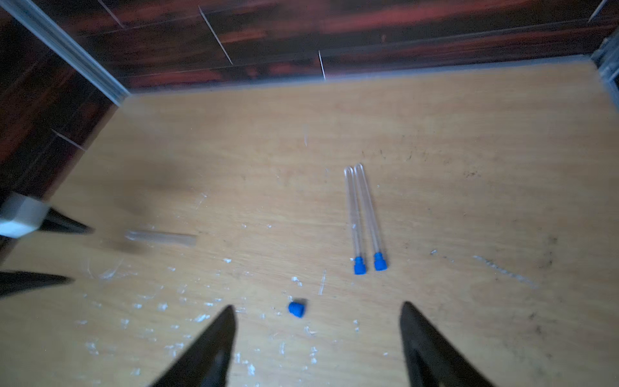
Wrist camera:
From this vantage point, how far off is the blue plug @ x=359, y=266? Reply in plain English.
About 29.7cm.
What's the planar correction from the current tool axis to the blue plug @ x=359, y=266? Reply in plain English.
Shift 6.1cm right and 13.0cm down.
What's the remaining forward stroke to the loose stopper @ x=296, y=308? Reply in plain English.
Around 13.1cm forward.
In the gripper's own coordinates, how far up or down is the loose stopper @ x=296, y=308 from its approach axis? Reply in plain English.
The gripper should go 17.2cm down.
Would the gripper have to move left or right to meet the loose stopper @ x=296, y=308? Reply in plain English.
Should be left.
